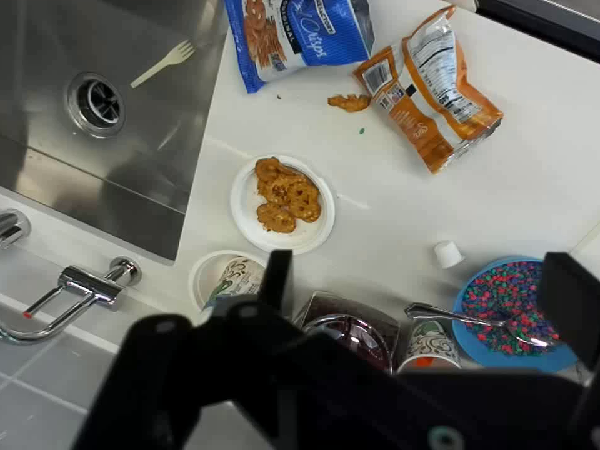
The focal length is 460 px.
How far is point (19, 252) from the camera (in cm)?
81.2
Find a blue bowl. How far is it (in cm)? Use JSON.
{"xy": [555, 360], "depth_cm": 59.3}
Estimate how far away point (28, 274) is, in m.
0.827
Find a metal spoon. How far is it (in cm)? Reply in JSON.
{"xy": [419, 310], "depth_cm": 66.5}
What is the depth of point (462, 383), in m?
0.093
